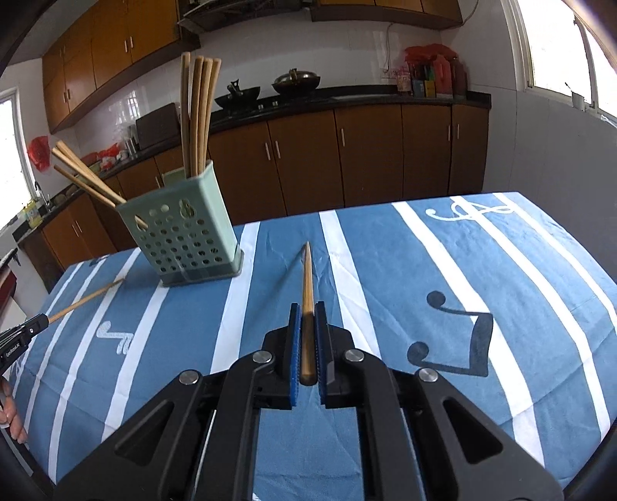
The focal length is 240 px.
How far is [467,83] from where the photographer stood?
1.185m

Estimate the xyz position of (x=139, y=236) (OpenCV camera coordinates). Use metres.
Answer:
(-0.217, -0.017, 0.250)

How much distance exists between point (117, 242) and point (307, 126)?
1.739 meters

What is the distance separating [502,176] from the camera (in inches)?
47.64

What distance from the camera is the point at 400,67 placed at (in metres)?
1.375

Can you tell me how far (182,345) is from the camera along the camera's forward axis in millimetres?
222

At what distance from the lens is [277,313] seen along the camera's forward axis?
0.807ft

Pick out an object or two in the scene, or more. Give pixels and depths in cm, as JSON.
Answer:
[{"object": "green perforated holder", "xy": [181, 235], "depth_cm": 25.8}, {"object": "blue striped tabletop", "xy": [481, 269], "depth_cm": 24.4}]

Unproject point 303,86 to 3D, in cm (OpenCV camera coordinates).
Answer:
(-3.3, -102.1, 123.1)

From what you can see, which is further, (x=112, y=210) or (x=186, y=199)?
(x=112, y=210)

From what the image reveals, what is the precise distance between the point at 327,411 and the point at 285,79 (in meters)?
1.591

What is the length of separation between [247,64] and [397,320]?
76.53 inches

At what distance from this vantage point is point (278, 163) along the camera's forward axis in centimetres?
132.8

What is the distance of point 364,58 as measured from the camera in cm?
136.9

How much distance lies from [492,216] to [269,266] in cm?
39.3

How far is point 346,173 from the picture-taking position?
1396mm

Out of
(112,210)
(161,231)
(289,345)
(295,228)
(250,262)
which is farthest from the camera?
(112,210)

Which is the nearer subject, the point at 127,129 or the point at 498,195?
the point at 498,195
